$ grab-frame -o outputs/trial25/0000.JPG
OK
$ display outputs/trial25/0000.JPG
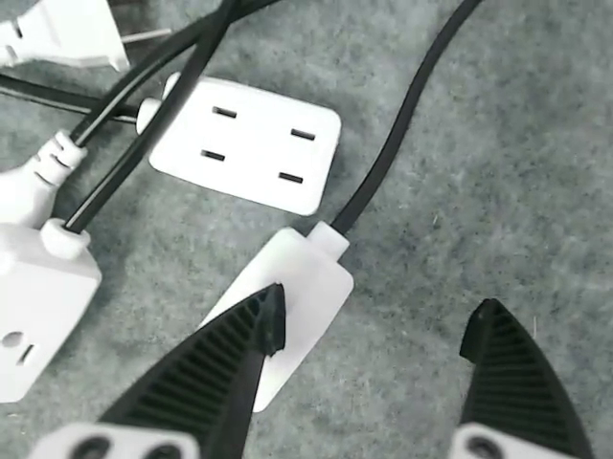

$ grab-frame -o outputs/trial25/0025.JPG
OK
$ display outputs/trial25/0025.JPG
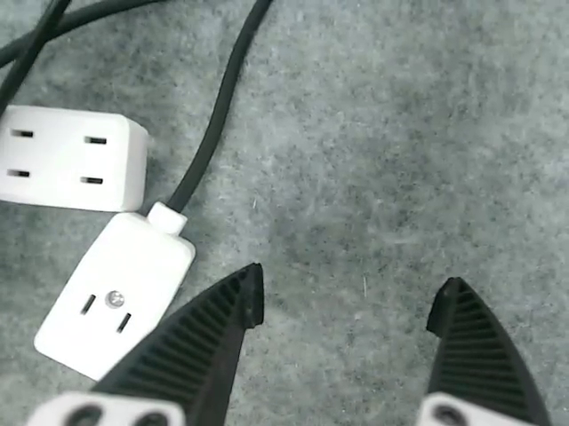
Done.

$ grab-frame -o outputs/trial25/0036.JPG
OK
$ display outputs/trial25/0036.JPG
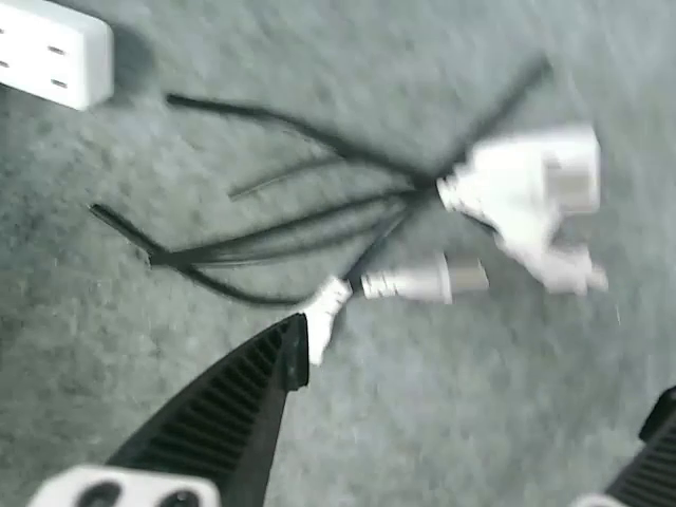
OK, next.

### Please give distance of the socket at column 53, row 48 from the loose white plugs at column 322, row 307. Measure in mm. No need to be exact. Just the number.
141

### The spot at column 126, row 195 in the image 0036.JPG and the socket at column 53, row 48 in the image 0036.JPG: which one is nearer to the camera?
socket at column 53, row 48 in the image 0036.JPG

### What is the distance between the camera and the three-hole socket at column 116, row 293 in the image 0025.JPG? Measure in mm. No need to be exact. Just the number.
123

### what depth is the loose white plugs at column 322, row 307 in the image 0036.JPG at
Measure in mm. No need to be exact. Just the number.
215

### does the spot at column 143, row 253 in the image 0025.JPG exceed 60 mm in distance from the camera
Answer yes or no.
Yes

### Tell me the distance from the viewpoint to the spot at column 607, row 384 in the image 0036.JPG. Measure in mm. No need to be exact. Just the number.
237

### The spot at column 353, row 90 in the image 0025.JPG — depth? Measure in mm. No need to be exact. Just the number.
148

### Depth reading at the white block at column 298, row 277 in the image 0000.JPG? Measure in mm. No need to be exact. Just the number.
124

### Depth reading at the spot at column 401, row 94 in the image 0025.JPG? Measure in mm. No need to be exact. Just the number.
150

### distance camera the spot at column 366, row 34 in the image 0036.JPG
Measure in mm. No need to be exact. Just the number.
193

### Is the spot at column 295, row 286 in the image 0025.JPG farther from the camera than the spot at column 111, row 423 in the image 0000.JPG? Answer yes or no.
Yes

